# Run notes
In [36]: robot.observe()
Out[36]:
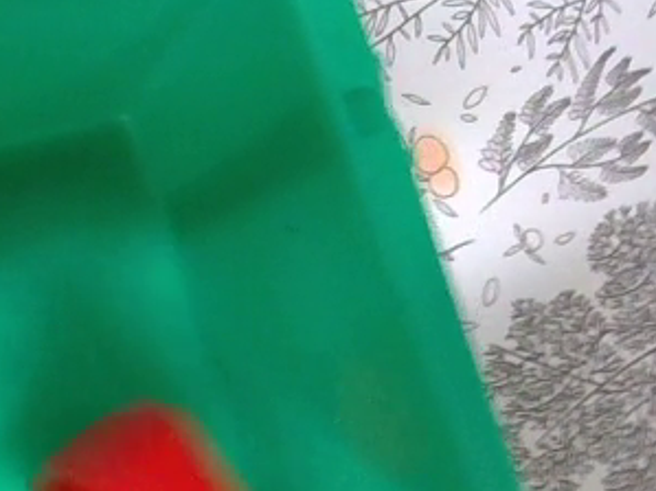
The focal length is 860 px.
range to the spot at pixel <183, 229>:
166 mm
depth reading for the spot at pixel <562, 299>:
227 mm
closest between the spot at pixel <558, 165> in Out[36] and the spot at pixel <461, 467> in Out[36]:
the spot at pixel <461, 467> in Out[36]
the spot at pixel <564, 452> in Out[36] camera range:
220 mm
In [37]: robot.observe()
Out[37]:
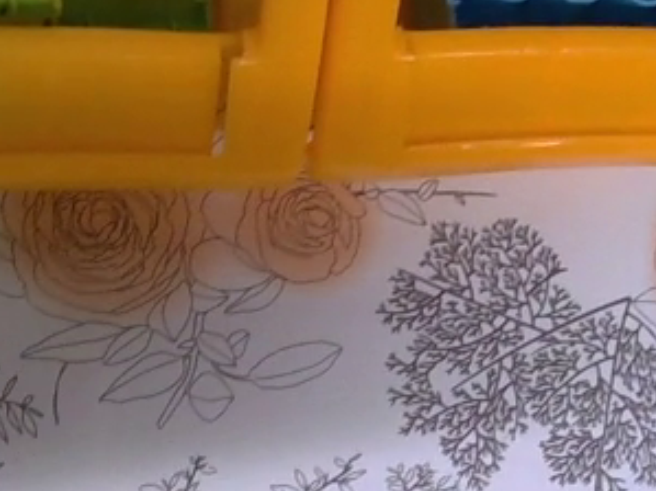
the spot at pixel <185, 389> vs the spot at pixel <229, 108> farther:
the spot at pixel <185, 389>
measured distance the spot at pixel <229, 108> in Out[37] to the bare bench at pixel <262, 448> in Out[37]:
71 mm
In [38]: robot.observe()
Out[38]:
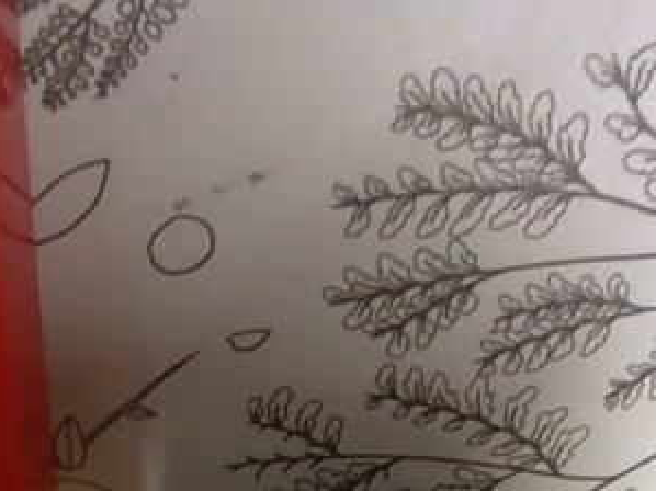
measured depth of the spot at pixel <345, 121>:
78 mm
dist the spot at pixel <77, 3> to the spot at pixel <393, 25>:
27 mm
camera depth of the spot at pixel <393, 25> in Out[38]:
76 mm
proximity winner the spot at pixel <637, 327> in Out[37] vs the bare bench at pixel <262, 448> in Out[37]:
the bare bench at pixel <262, 448> in Out[37]
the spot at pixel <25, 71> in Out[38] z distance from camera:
72 mm
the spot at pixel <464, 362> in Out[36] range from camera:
97 mm
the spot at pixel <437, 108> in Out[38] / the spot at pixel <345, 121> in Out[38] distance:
9 mm
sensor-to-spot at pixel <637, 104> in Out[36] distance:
250 mm
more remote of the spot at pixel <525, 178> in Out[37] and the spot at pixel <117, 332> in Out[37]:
the spot at pixel <525, 178> in Out[37]
